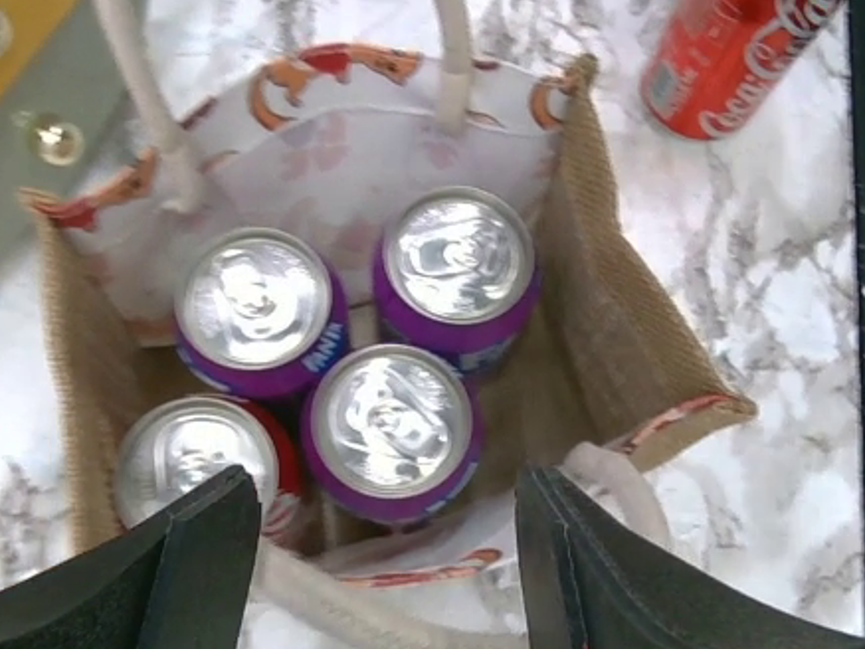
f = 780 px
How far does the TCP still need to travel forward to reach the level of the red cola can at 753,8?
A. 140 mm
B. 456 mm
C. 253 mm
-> C
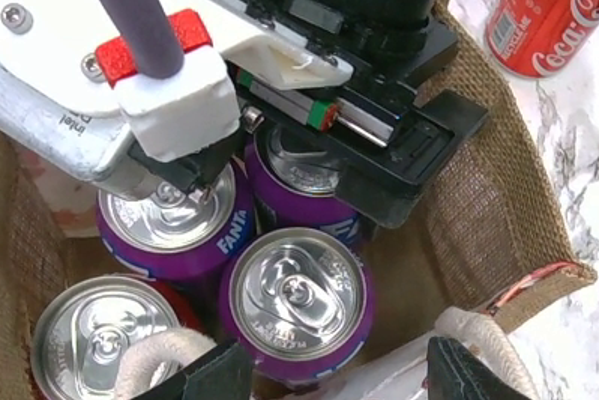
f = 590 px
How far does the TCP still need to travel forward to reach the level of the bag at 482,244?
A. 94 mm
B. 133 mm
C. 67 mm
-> A
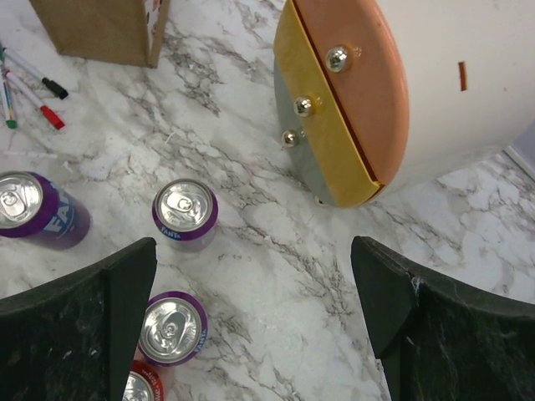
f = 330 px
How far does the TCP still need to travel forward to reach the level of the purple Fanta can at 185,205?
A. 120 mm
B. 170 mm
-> A
